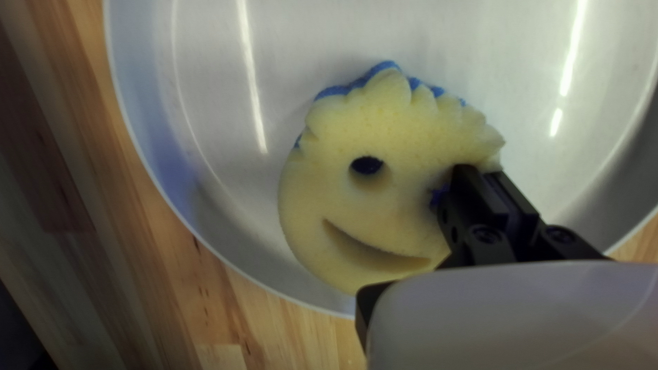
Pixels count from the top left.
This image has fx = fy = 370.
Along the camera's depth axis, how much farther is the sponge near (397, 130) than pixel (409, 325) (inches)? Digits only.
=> 3
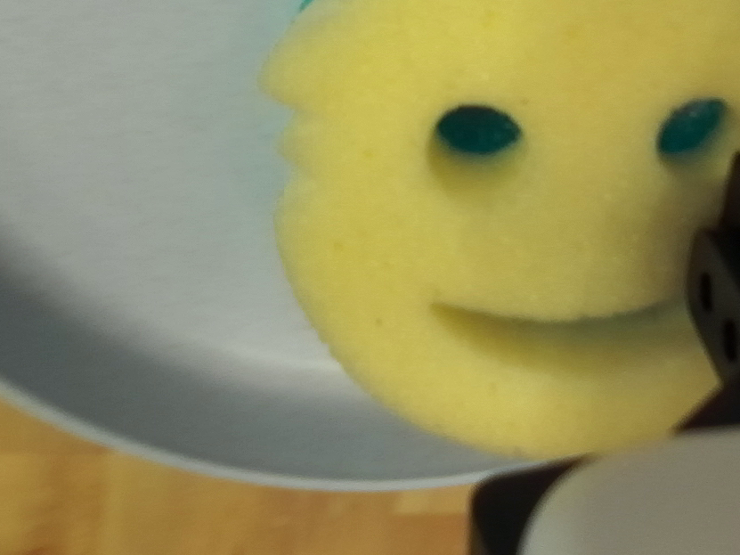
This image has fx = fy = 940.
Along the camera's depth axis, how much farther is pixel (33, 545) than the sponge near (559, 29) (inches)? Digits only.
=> 4
